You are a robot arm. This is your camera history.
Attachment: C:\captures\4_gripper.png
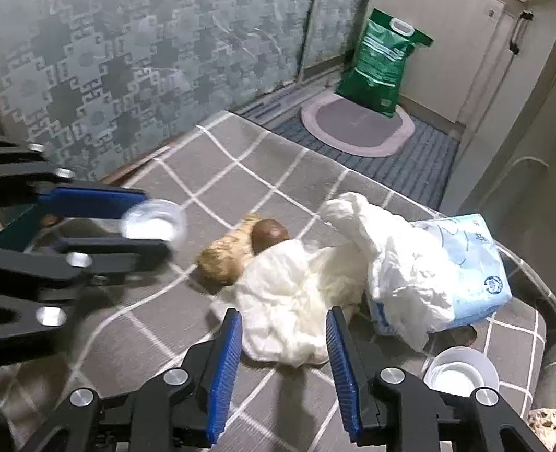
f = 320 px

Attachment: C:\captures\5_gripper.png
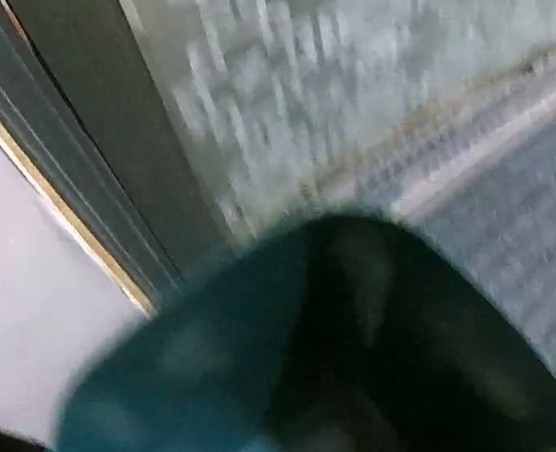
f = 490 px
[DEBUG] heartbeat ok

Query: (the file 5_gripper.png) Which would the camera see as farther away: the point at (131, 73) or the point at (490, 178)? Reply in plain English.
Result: Checking the point at (131, 73) against the point at (490, 178), the farther from the camera turns out to be the point at (490, 178).
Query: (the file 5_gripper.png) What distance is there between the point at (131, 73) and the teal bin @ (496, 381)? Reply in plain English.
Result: A straight line from the point at (131, 73) to the teal bin @ (496, 381) would be 10.1 in long.
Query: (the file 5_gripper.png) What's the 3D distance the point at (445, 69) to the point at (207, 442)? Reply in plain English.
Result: The estimated distance from the point at (207, 442) to the point at (445, 69) is 16.2 in.
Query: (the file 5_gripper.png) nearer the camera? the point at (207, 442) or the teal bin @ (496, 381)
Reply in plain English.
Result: Of the point at (207, 442) and the teal bin @ (496, 381), nearest the camera position is the teal bin @ (496, 381).
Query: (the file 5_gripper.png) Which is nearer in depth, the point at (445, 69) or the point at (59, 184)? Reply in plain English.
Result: In the comparison between the point at (445, 69) and the point at (59, 184), the closer to the camera is the point at (59, 184).
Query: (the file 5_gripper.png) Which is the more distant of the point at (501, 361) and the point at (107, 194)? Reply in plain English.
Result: Seen from the camera, of the point at (501, 361) and the point at (107, 194) the further one is the point at (107, 194).
